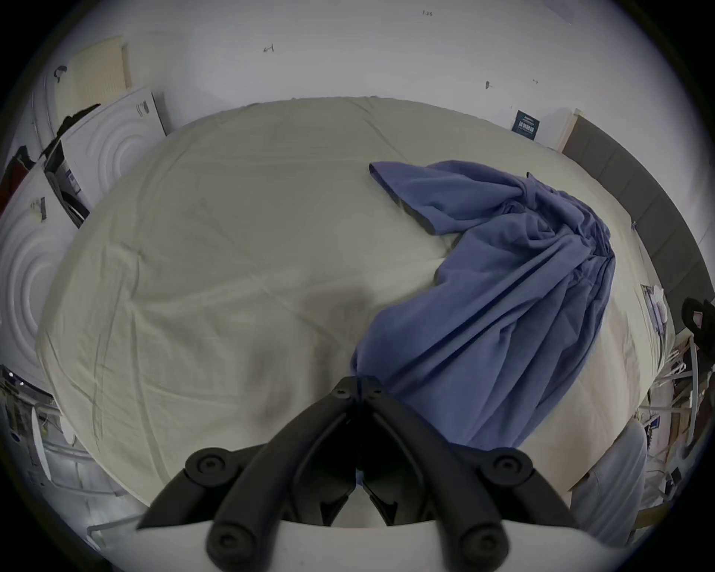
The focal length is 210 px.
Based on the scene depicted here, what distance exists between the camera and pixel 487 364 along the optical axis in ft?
0.439

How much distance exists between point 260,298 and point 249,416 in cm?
9.1

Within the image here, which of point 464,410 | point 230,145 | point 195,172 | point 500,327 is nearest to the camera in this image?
point 464,410

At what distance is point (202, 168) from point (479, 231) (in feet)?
1.444

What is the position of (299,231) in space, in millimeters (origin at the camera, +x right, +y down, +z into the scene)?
(-56, -54, 194)

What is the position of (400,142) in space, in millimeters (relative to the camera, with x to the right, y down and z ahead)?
(77, -262, 320)

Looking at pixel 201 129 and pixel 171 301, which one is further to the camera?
pixel 201 129

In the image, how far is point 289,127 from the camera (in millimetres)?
355

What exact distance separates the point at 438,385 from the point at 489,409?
54 millimetres

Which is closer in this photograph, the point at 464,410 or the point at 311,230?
the point at 464,410

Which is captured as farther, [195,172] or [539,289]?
[195,172]

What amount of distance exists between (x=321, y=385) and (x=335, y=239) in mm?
125

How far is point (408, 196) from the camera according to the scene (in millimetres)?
214

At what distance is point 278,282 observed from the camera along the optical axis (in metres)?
0.166

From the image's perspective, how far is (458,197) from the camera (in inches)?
8.18

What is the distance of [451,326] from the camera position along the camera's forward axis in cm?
14.7

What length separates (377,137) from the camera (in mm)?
327

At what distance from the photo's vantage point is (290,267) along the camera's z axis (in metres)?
0.173

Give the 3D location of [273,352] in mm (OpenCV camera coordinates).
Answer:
(-60, 47, 139)

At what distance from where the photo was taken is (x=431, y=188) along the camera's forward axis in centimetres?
21.1

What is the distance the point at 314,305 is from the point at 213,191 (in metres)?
0.236

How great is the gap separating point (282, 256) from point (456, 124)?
64.4 centimetres

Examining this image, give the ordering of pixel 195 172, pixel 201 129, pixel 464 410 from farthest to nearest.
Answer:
pixel 201 129, pixel 195 172, pixel 464 410
